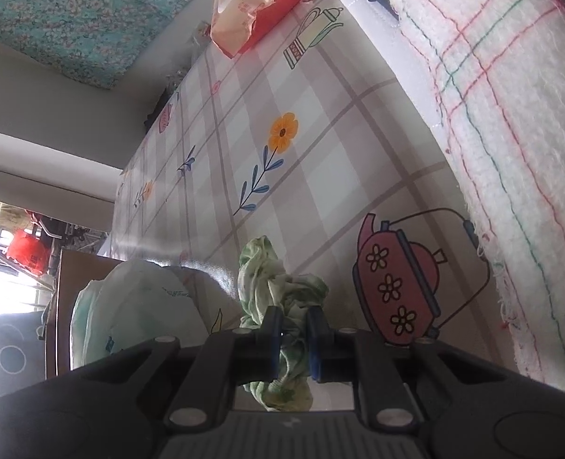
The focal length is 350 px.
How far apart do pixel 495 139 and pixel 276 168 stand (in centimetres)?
19.3

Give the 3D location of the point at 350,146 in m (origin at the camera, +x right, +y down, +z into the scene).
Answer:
(0.043, -0.053, 0.215)

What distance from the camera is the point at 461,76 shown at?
0.359 ft

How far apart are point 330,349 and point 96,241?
7.530 ft

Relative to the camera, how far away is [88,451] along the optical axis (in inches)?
1.64

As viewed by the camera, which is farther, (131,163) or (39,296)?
(39,296)

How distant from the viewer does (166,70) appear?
1.794 meters

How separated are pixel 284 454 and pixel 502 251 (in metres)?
0.097

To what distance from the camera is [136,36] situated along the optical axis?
61.00 inches

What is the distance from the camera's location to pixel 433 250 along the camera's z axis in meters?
0.161

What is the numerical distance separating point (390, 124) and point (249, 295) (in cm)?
13.0

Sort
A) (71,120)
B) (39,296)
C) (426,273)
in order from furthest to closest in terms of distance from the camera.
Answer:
(39,296), (71,120), (426,273)

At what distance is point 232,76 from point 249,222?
0.683ft

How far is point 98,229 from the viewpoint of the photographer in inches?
68.24

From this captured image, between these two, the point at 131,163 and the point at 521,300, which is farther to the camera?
the point at 131,163

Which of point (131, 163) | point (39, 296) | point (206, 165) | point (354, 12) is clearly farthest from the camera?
point (39, 296)

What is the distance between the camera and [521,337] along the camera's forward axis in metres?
0.097

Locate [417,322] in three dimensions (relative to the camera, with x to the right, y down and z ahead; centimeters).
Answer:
(6.4, 4.5, 15.5)

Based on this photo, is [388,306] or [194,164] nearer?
[388,306]

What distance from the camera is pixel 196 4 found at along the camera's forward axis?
1499mm

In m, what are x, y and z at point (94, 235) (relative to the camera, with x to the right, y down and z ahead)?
(-1.203, 0.036, 2.010)

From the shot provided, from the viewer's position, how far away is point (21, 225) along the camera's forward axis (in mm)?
2260

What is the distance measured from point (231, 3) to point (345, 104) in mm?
212
